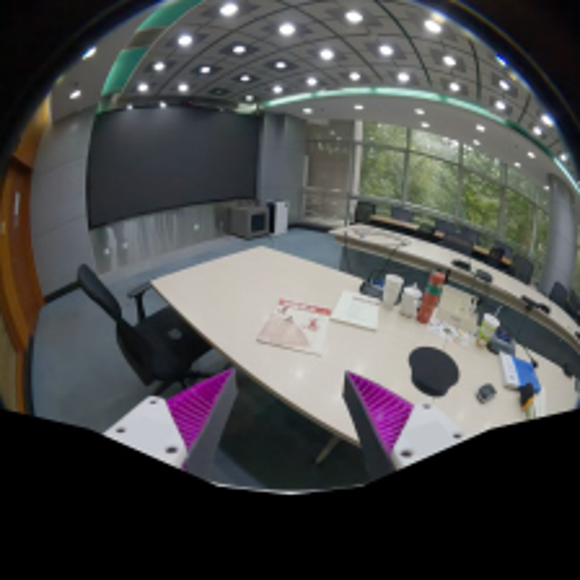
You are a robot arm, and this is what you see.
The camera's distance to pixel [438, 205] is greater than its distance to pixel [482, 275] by 9 feet.
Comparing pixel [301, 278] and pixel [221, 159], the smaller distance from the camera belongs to pixel [301, 278].
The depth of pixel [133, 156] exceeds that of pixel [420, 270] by 2 feet.
